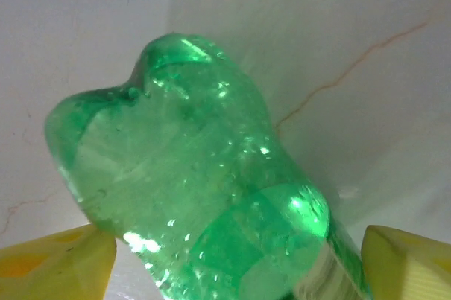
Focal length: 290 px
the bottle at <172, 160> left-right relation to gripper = left
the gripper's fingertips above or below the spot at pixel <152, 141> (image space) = below
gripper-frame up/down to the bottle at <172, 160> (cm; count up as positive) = 3.1
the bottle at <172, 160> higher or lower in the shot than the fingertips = higher
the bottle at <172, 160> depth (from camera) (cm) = 7.7
